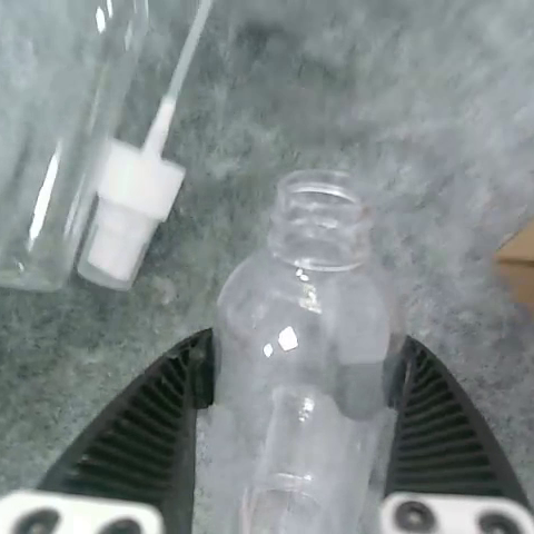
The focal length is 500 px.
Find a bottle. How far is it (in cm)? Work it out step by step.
Pixel: (303, 328)
Opposite edges: (217, 352), (388, 352)
Apparent span = 388 - 217 = 171 px
Real span ≈ 4.4 cm
Distance = focal length × real span / apparent span = 500 × 4.4 / 171 = 12.9 cm
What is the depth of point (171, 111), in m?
0.154
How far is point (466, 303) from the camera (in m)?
0.178
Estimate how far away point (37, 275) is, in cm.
15.9
